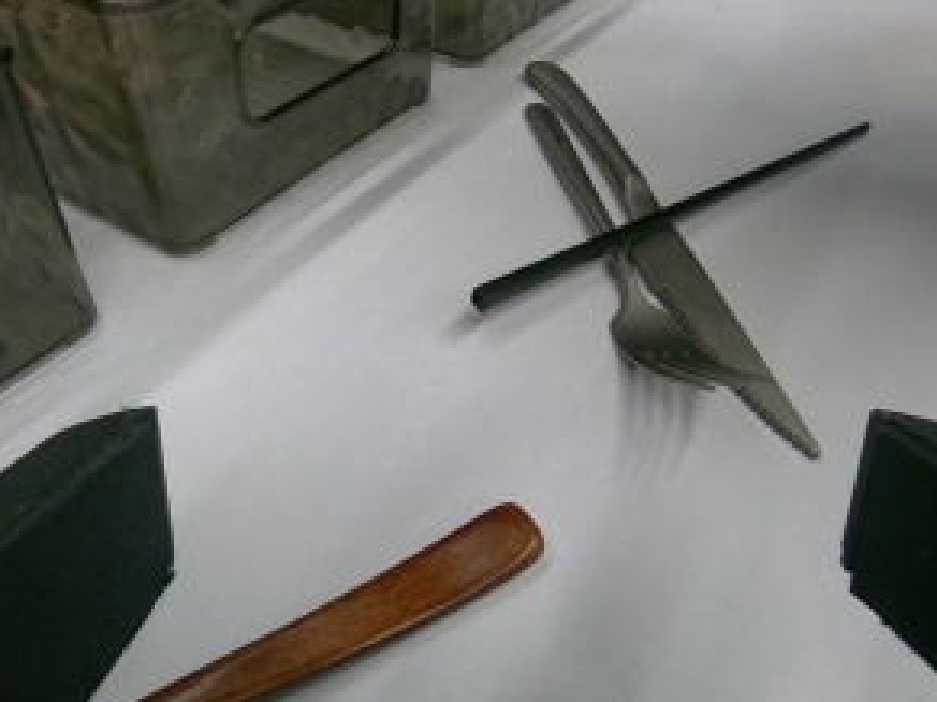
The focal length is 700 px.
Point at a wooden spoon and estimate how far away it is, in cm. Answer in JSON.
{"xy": [323, 635], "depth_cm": 14.4}
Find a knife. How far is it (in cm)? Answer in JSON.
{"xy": [709, 330], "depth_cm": 21.7}
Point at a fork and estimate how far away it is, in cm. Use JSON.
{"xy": [639, 323], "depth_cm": 21.7}
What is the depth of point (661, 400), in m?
0.20
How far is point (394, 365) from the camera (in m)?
0.20
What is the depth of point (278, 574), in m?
0.16
